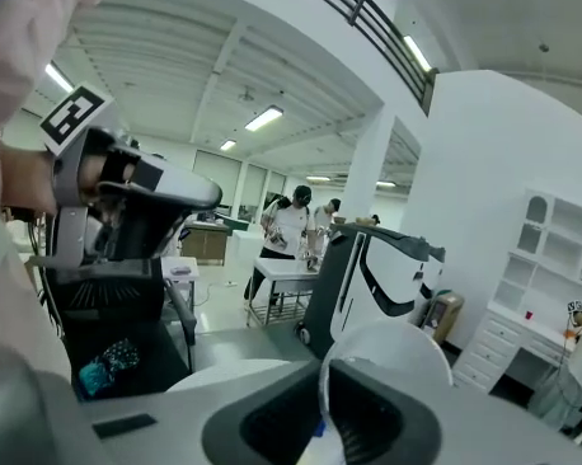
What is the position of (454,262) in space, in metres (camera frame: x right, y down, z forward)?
(1.708, 0.261, 1.549)

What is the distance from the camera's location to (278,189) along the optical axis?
5.743 m

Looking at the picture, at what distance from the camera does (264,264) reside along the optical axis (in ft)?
5.671

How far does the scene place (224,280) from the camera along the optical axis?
9.543ft

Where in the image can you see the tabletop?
[389,347]

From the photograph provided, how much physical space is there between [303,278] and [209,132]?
452.9cm

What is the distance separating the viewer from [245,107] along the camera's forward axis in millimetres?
3020

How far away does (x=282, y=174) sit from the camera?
5.706 metres

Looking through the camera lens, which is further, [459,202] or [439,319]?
[459,202]

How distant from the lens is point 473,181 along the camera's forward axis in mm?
1492

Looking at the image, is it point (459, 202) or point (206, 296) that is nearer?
point (459, 202)

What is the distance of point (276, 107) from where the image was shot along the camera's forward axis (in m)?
2.383

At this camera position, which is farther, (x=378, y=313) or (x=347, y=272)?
(x=347, y=272)

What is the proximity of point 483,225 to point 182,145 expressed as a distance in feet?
22.065

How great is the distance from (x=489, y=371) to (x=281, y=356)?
1.666 m

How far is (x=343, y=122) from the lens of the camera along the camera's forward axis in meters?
2.717

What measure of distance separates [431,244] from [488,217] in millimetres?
693

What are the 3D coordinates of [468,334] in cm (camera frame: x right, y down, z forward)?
(178.2, 99.6, 124.1)
